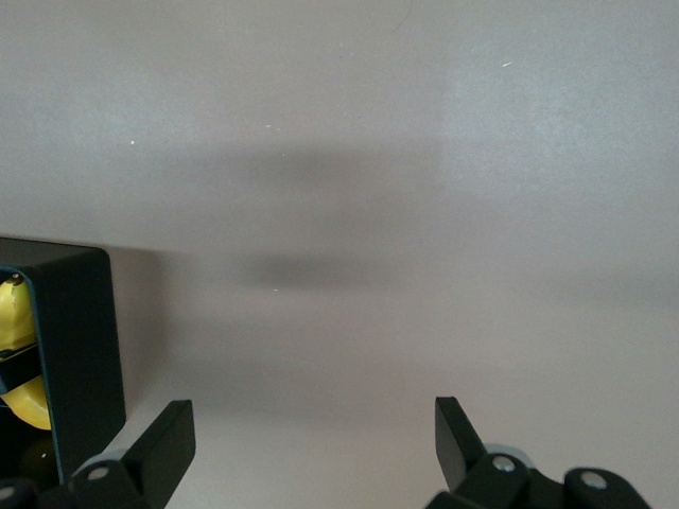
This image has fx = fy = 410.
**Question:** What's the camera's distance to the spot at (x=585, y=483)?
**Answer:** The camera is 9.4 cm from the spot at (x=585, y=483).

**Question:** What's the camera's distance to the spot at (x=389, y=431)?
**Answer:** The camera is 42.4 cm from the spot at (x=389, y=431).

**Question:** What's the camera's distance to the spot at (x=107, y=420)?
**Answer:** The camera is 44.2 cm from the spot at (x=107, y=420).

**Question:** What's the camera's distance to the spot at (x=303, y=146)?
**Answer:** The camera is 36.4 cm from the spot at (x=303, y=146).

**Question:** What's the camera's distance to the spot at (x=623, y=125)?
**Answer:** The camera is 31.5 cm from the spot at (x=623, y=125).

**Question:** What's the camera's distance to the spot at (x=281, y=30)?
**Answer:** The camera is 34.2 cm from the spot at (x=281, y=30).

